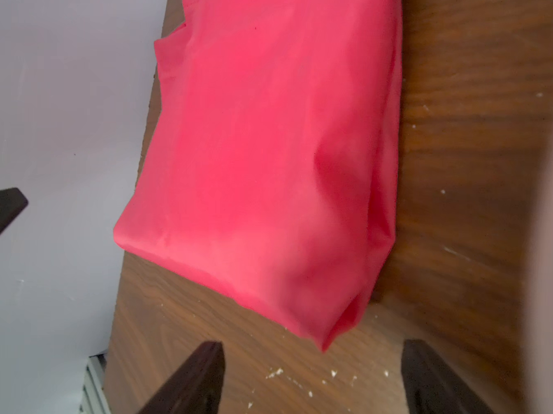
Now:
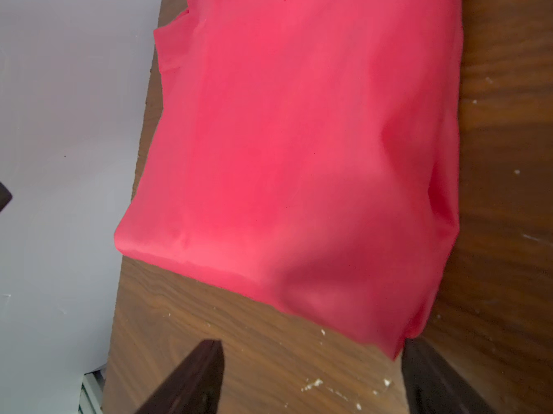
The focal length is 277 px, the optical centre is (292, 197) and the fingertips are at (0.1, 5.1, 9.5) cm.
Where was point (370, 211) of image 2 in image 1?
[304, 225]
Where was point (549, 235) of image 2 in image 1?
[464, 249]
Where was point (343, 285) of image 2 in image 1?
[281, 286]
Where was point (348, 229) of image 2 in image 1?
[286, 239]
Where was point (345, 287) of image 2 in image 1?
[283, 289]
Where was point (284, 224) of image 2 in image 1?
[243, 230]
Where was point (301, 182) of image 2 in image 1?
[254, 197]
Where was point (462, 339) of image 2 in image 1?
[393, 337]
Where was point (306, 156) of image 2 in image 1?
[260, 174]
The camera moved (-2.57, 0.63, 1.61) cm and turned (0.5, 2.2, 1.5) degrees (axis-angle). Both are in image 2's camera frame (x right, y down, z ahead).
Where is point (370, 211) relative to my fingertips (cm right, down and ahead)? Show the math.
Match in image 1: (304, 225)
Lens distortion: small
With the camera's turn undone = (304, 225) rotated by (-0.5, -2.2, -1.5) degrees = (294, 227)
Shift in x = 294 - 370 = -76 px
Pixels from centre = 294 - 292 = 2 px
Depth = (focal length · move right - pixels from centre · move ahead) / shift = (277 · (-2.57) - 2 · 1.61) / (-76) = (-711.89 - 3.22) / (-76) = -715.11 / (-76) = 9.4 cm
Right of the camera = (x - centre x) · depth / focal length = (370 - 292) · 9.4 / 277 = 2.6 cm
Down from the camera = (y - centre y) · depth / focal length = (211 - 197) · 9.4 / 277 = 0.5 cm
Offset = (right, down, depth) - fingertips = (2.6, 0.5, 9.4) - (0.1, 5.1, 9.5) = (2.5, -4.6, -0.1) cm
Would the fingertips close on that exact spot? no
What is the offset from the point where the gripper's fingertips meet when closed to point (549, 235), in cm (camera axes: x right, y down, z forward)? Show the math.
Match in image 1: (464, 249)
Lens distortion: small
With the camera's turn undone = (464, 249) rotated by (-0.5, -2.2, -1.5) degrees = (451, 246)
Shift in x = 451 - 549 = -98 px
Pixels from centre = 451 - 292 = 159 px
Depth = (focal length · move right - pixels from centre · move ahead) / shift = (277 · (-2.57) - 159 · 1.61) / (-98) = (-711.89 - 255.99) / (-98) = -967.88 / (-98) = 9.9 cm
Right of the camera = (x - centre x) · depth / focal length = (549 - 292) · 9.9 / 277 = 9.2 cm
Down from the camera = (y - centre y) · depth / focal length = (235 - 197) · 9.9 / 277 = 1.4 cm
Offset = (right, down, depth) - fingertips = (9.2, 1.4, 9.9) - (0.1, 5.1, 9.5) = (9.1, -3.7, 0.4) cm
Would the fingertips close on that exact spot? no
